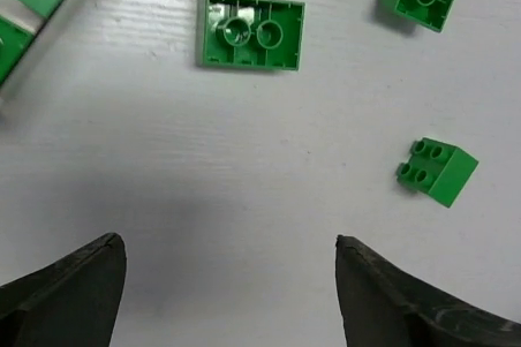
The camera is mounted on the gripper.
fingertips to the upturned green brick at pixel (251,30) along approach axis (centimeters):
11.5
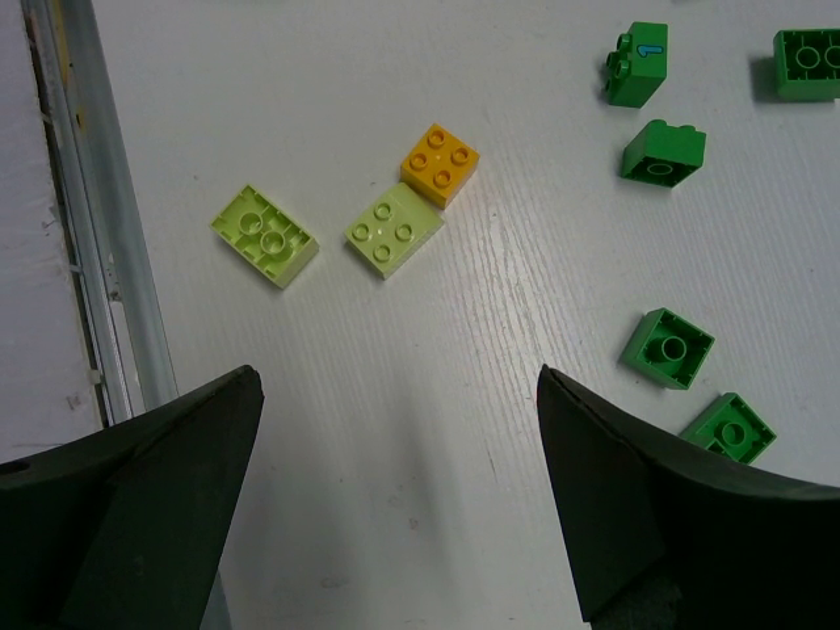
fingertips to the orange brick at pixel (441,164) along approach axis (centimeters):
16.2
